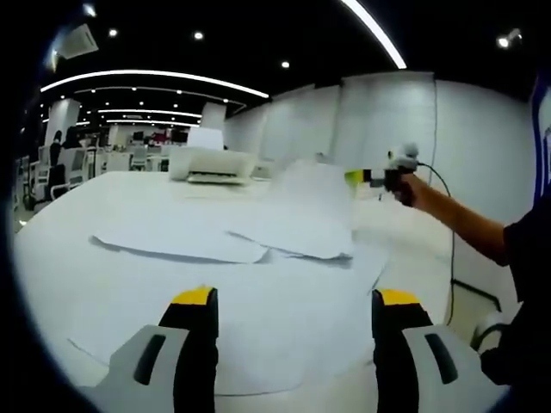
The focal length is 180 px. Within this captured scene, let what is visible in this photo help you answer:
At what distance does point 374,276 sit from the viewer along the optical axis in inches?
8.98

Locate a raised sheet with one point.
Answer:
[314, 185]

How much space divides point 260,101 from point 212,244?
18.540 ft

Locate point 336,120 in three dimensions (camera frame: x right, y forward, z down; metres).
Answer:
(0.781, 2.820, -1.505)

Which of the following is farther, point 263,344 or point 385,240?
point 385,240

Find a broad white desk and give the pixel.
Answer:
[103,284]

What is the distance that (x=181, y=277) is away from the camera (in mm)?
153

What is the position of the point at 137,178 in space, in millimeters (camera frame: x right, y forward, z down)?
(-651, 556, -121)

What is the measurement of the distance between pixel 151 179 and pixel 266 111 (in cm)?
466.6

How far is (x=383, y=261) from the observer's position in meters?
0.277

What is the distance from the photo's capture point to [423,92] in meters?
1.625

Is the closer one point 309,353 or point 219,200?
point 309,353

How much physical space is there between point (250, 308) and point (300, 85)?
434.8 cm

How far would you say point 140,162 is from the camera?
3.556 m

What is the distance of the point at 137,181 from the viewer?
0.497 meters

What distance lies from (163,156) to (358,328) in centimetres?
408.4

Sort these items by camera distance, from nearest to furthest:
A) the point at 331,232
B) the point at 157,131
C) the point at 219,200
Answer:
the point at 331,232
the point at 219,200
the point at 157,131

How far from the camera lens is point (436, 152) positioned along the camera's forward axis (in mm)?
1640

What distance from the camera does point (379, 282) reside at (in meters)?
0.213
